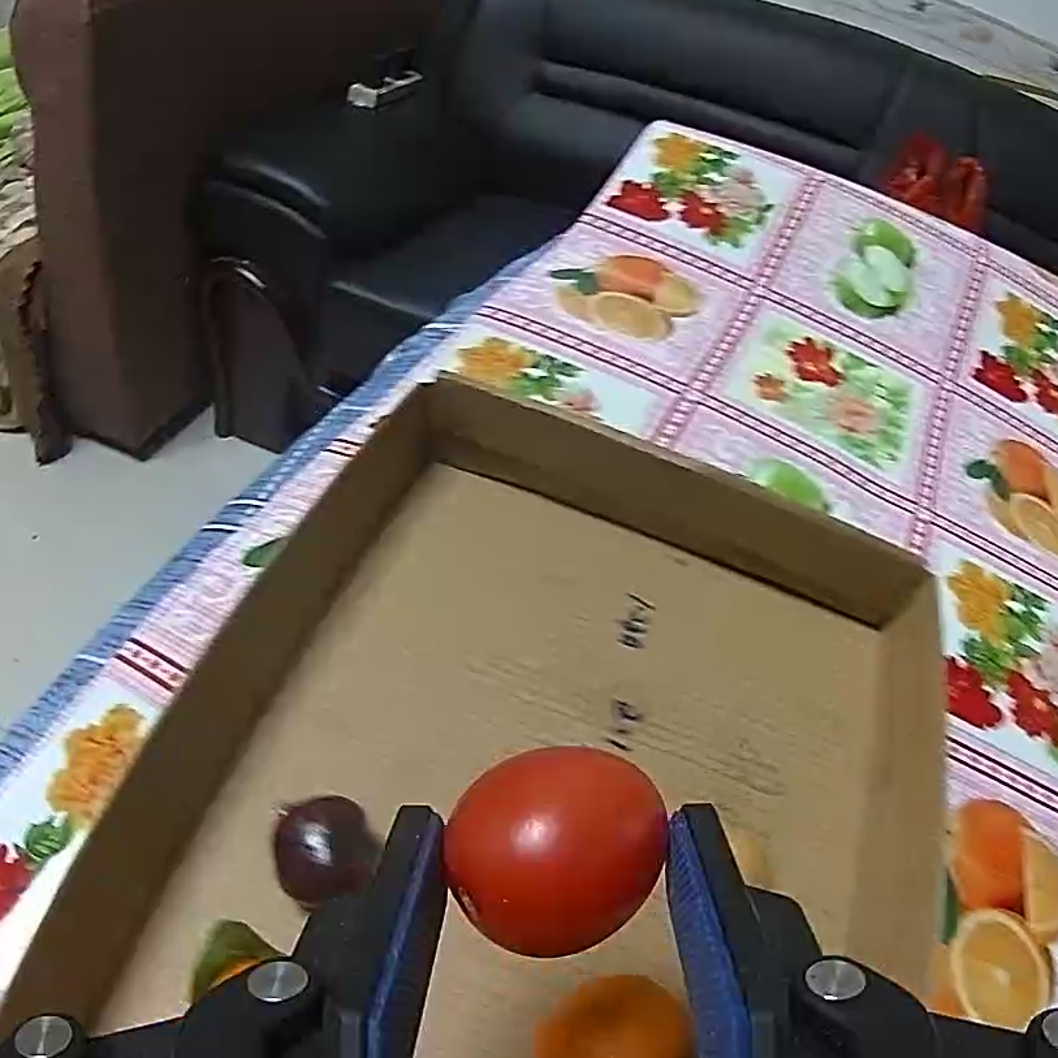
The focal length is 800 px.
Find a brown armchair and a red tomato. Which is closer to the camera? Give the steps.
Brown armchair: at (163, 39), depth ≈ 82.0 cm
Red tomato: at (553, 845), depth ≈ 10.4 cm
Comparison: 10.4 < 82.0
Answer: red tomato
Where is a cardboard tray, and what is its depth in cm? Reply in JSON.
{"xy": [510, 574], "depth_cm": 27.9}
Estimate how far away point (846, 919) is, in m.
0.22
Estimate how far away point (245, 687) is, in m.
0.22
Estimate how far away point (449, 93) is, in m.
1.28
